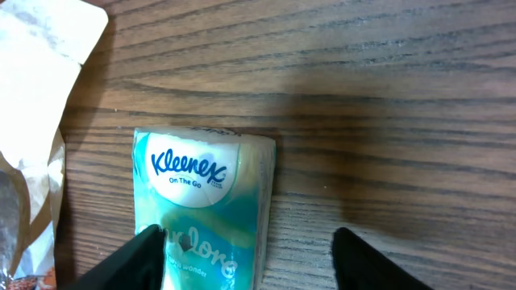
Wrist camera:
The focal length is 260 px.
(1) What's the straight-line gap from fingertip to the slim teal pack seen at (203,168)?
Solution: 3.2 centimeters
